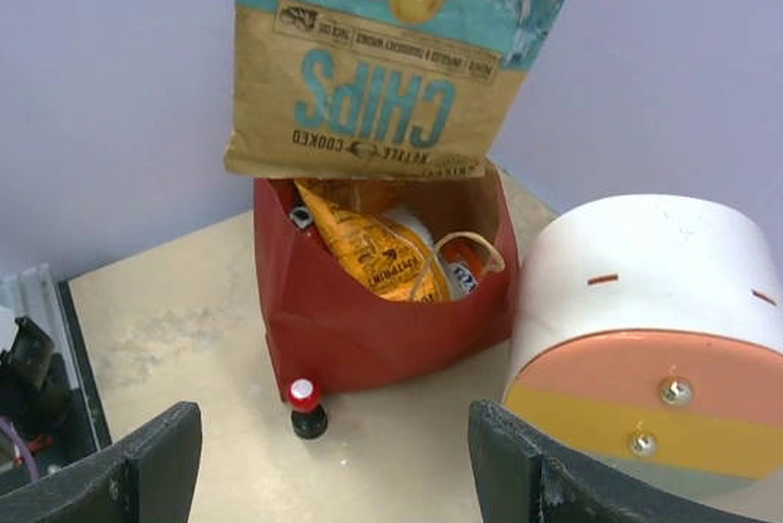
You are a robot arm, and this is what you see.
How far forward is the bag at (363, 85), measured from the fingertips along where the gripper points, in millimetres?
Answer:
310
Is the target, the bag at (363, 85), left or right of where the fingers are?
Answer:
right
